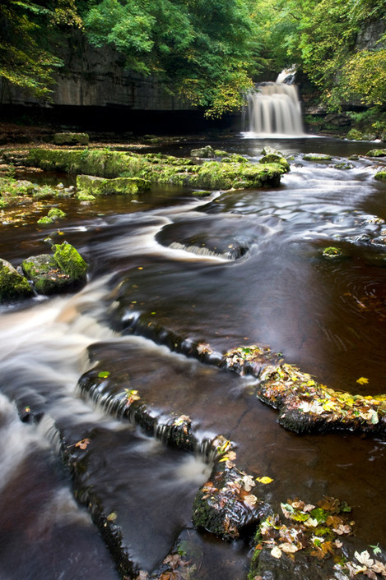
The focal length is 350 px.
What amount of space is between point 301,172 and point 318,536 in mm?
14368

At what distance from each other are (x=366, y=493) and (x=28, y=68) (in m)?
22.3

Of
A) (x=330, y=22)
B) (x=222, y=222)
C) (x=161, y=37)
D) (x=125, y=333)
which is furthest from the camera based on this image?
(x=330, y=22)

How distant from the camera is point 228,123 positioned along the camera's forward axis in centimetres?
3256

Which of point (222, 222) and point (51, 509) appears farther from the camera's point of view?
point (222, 222)

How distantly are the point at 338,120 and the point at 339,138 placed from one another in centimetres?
453

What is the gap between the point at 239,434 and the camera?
2.69m

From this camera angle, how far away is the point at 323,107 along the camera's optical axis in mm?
33156

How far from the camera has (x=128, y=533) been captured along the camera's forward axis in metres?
2.16

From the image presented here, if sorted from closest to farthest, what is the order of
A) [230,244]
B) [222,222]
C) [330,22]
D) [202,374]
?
1. [202,374]
2. [230,244]
3. [222,222]
4. [330,22]

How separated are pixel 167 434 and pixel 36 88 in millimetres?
20872

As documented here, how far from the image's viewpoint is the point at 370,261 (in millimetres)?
5984

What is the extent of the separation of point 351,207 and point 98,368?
8403mm

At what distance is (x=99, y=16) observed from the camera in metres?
18.7

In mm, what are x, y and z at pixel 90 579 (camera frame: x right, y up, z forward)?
(-584, -1660, 2020)

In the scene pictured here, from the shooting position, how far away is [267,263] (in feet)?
20.2

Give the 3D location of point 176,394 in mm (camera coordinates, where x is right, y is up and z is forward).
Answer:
(-146, -933, 3139)

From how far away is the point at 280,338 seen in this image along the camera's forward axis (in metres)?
3.82

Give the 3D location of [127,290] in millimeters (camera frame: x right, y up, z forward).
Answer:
(-972, -6, 5273)

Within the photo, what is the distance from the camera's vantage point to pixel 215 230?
7.79 metres

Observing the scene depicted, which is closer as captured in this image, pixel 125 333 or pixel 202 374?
pixel 202 374

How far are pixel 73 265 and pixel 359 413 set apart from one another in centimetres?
462

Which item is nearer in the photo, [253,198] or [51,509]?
[51,509]
